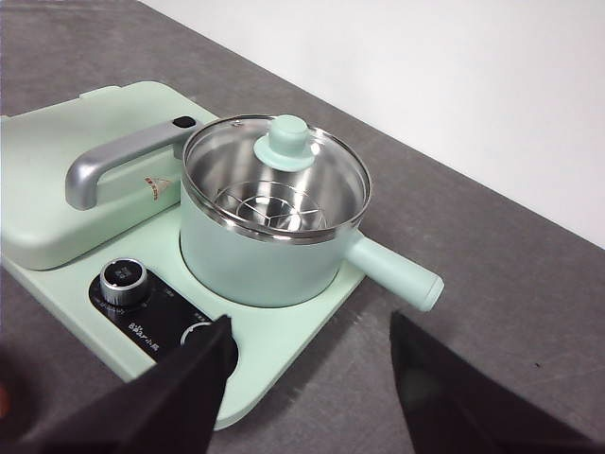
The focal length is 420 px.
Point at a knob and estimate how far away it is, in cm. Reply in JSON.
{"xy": [125, 284], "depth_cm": 32.4}
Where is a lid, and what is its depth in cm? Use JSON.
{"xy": [274, 179], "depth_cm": 41.3}
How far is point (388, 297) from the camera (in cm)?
47.5
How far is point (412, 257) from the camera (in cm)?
53.2
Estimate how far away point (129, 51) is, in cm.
75.7
